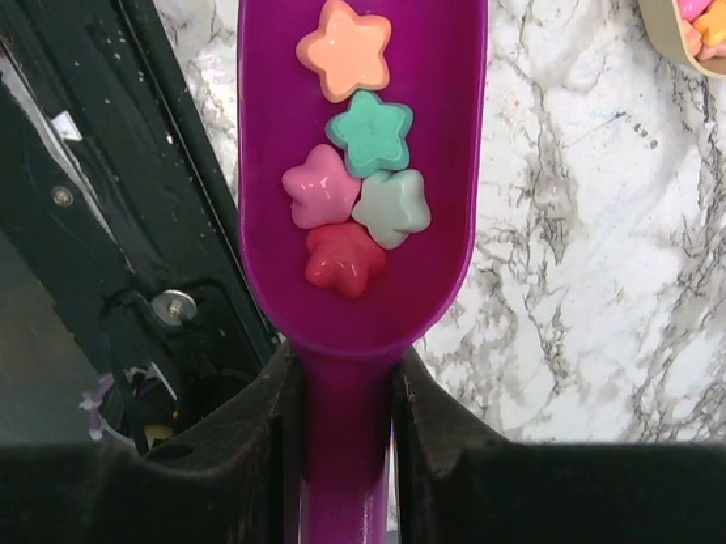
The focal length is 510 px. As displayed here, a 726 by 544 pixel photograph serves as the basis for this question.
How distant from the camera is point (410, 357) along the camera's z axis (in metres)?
0.13

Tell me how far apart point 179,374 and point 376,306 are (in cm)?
29.7

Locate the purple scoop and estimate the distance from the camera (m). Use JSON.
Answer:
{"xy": [444, 79], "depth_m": 0.125}

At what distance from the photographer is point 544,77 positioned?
302 millimetres

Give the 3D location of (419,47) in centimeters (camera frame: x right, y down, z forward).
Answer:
(1.4, -5.6, 12.8)

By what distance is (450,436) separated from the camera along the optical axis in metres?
0.08

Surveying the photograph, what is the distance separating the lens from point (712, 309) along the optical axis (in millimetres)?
417

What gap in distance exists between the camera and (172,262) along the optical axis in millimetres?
345

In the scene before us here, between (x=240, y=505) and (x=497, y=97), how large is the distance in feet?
0.97

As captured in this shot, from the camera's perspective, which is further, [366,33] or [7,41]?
[7,41]

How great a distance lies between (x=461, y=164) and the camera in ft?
0.41

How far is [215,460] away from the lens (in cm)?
6.8

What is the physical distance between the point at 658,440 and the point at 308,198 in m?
0.52

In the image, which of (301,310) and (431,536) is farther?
(301,310)

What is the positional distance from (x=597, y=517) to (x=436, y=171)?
0.11 meters

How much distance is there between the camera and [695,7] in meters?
0.27

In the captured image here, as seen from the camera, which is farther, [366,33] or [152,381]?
[152,381]

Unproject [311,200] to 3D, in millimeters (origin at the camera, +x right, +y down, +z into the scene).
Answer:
(-14, -19, 139)
